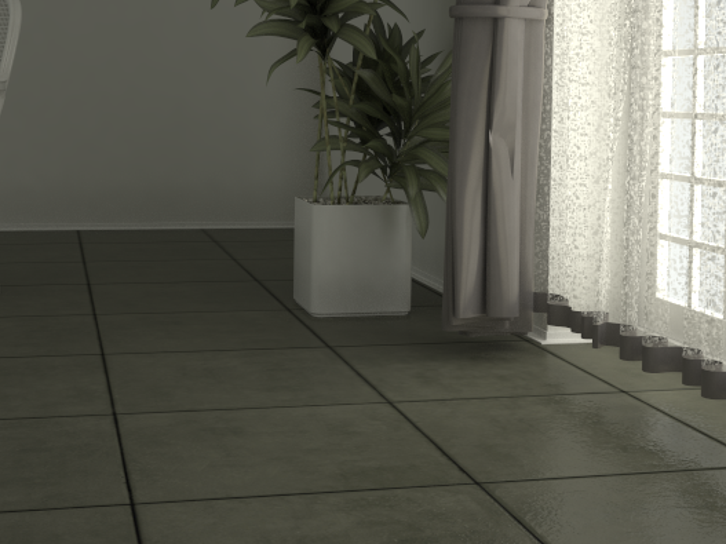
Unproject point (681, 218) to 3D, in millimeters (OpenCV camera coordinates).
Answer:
(700, -120, 2697)

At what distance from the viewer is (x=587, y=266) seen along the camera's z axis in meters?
3.07

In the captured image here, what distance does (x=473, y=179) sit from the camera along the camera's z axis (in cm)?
322

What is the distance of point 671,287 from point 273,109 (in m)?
3.82

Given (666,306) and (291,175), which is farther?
(291,175)

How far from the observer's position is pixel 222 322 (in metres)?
3.73

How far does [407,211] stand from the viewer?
12.7 feet

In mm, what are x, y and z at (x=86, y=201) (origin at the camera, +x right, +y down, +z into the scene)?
(-1394, -353, 6095)

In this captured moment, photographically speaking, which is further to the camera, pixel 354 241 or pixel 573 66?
pixel 354 241

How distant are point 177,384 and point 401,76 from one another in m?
1.31

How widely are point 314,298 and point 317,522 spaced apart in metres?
1.83

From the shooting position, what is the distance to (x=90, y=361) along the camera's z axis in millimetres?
3177

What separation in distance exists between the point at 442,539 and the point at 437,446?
0.51 metres

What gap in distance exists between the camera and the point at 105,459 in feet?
7.74

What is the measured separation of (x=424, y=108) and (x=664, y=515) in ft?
6.17

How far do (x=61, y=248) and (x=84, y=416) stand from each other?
2842 millimetres

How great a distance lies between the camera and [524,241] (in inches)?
132

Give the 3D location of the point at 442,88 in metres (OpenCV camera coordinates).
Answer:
(0.24, -0.55, 3.63)

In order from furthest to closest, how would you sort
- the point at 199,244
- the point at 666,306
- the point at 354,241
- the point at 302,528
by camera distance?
1. the point at 199,244
2. the point at 354,241
3. the point at 666,306
4. the point at 302,528

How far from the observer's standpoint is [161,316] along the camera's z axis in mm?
3823

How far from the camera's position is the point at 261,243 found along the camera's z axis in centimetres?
570

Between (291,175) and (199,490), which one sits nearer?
(199,490)

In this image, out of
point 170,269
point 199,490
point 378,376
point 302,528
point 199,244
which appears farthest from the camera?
point 199,244
